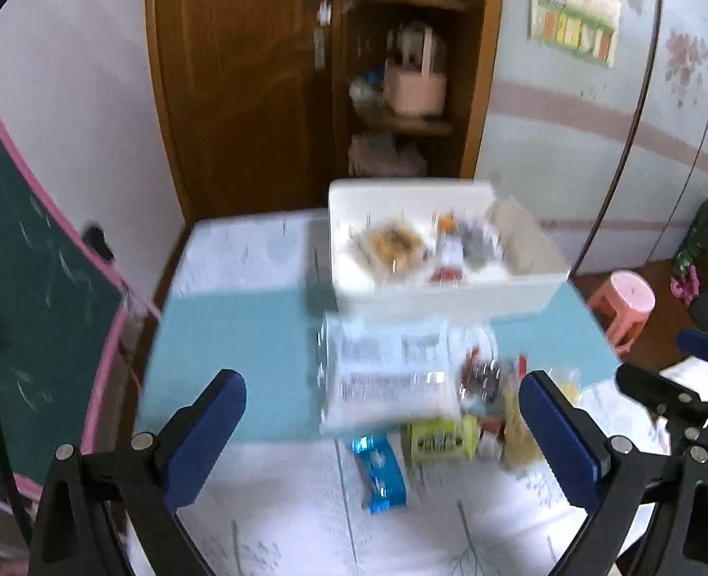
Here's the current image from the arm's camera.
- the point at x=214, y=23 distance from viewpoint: 97 cm
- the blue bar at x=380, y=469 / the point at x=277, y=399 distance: 14 cm
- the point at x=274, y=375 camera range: 37 cm
